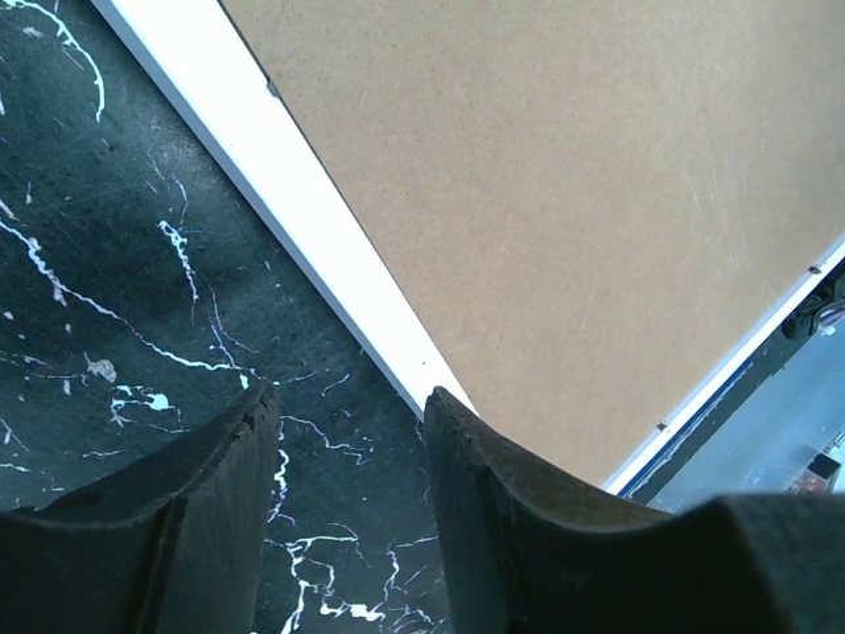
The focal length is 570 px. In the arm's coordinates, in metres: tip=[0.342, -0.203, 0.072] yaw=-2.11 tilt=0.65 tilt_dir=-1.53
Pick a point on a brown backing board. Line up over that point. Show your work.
Brown backing board: pixel (600, 157)
Spot straight below the gripper: (264, 306)
Offset right in the picture ≈ 0.126 m
Offset up in the picture ≈ 0.036 m
Picture right, in the arm's axes = (cos(yaw), sin(yaw)) = (cos(-2.11), sin(-2.11)) = (-0.513, -0.858)
Picture up, in the arm's axes = (-sin(yaw), cos(yaw)) = (0.858, -0.513)
Move = offset right × picture right + offset up × picture up = 0.126 × (-0.513, -0.858) + 0.036 × (0.858, -0.513) = (-0.034, -0.127) m
Goal = tip + move = (0.342, -0.203) + (-0.034, -0.127) = (0.308, -0.330) m
Distance to move = √((-0.034)² + (-0.127)²) = 0.131 m
Lined up to begin with (within 0.02 m)? 0.131 ≥ 0.02, so no
